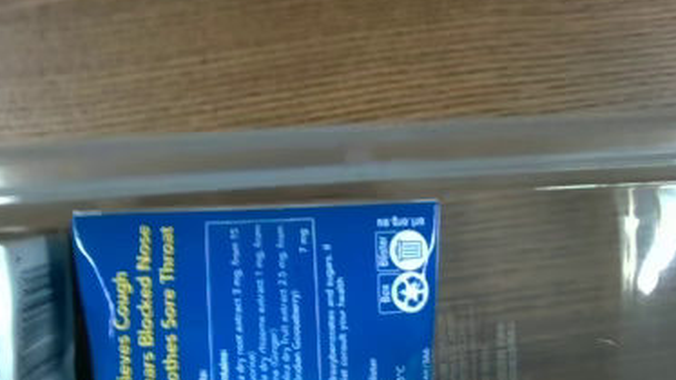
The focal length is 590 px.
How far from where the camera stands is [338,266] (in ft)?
0.41

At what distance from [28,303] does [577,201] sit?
0.481 feet

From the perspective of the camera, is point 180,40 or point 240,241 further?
point 180,40

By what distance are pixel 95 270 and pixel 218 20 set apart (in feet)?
0.26

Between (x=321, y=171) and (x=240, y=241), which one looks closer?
(x=240, y=241)

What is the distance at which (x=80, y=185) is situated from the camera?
0.16 meters

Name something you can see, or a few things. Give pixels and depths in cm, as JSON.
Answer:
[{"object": "blue box", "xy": [243, 317], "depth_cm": 12.1}]

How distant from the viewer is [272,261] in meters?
0.12

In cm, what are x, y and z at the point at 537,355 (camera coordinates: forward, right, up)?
(17.2, 5.9, -4.9)

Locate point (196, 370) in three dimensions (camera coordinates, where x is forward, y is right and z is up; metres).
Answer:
(0.120, -0.029, -0.037)

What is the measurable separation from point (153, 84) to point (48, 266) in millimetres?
60

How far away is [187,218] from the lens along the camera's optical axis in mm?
123

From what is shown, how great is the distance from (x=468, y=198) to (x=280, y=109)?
5.9cm

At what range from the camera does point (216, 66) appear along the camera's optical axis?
0.537 ft

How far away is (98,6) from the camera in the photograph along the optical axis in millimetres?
161

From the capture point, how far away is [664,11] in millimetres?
177

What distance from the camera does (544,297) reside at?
0.17 meters

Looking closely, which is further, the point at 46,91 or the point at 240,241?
the point at 46,91
